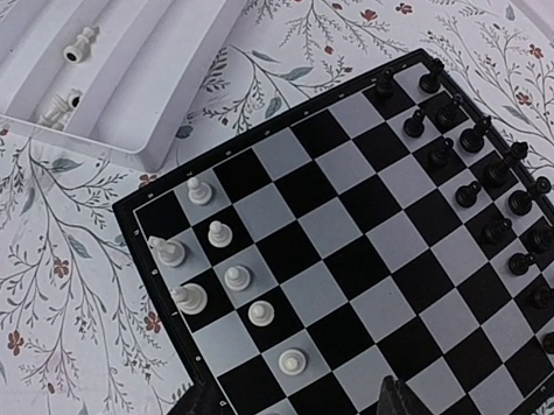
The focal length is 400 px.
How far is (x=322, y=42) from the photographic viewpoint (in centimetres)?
33.4

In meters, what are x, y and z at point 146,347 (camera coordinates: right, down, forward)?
(-0.089, 0.096, 0.251)

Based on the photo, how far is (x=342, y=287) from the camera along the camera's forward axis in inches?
9.57

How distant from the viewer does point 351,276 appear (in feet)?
0.803

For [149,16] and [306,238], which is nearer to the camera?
[306,238]

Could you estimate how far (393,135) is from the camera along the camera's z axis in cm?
27.8

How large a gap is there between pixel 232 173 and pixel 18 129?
0.210m

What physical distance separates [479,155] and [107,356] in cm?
30.6

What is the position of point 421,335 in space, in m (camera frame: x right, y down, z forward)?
(0.090, 0.080, 0.229)

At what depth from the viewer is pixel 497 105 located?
304 mm

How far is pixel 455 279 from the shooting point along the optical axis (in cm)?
24.0

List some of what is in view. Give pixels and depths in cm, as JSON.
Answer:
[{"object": "board", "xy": [371, 259], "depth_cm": 24.8}]

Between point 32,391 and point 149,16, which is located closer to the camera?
point 32,391

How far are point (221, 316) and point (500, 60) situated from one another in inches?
13.22

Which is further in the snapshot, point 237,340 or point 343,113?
point 343,113

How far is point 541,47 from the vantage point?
1.080 feet

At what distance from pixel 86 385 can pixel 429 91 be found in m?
0.339

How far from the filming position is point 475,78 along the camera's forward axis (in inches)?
12.39
